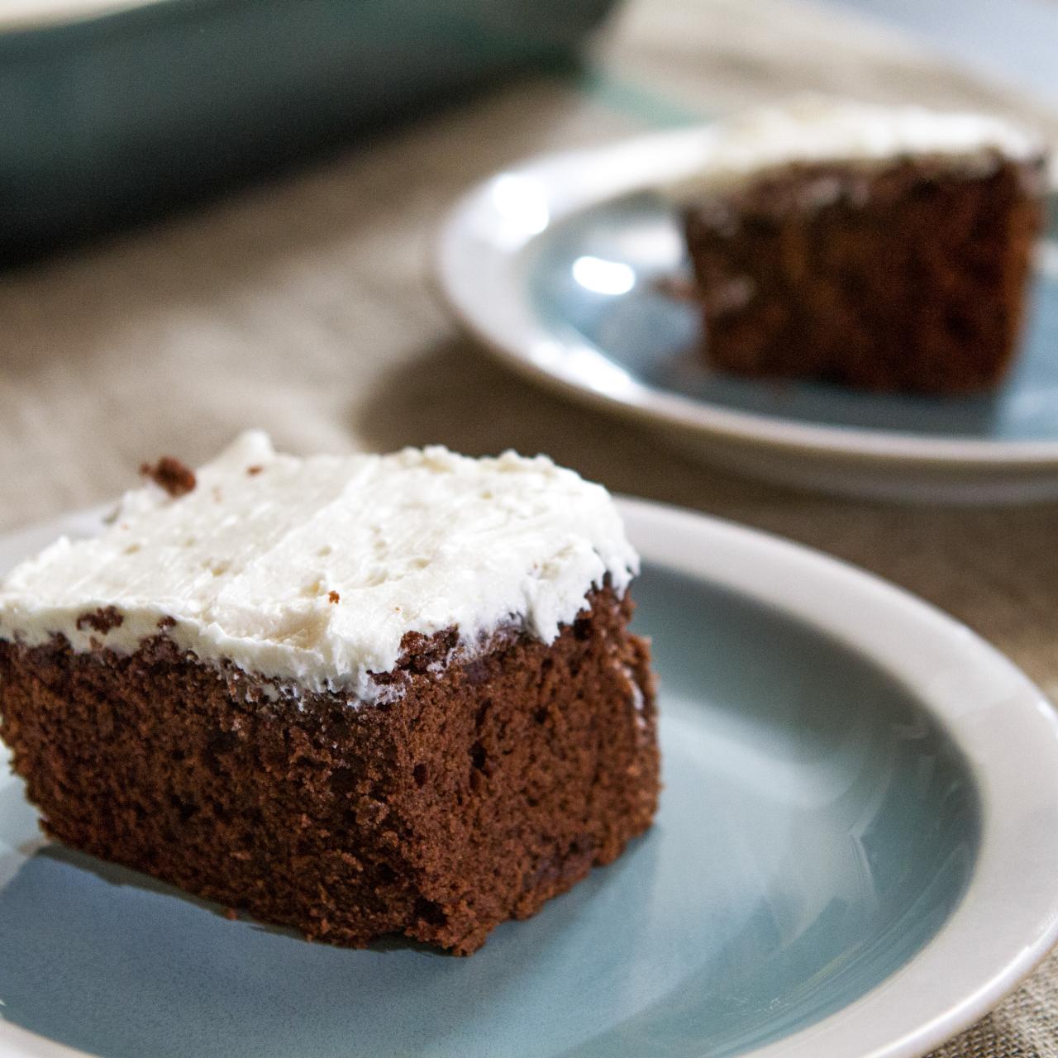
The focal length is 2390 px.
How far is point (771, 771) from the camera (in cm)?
35.2
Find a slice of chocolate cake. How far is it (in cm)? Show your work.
Position in the image: (864, 245)
Endpoints: (688, 241), (1031, 248)
Size in pixels = √((1031 − 688)² + (248 − 241)²) = 343 px
Actual size ≈ 6.8 cm
Distance = focal length × actual size ÷ size in pixels = 2390 × 6.8 ÷ 343 = 47.4 cm
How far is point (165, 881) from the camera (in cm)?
34.1
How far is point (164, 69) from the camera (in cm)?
48.7
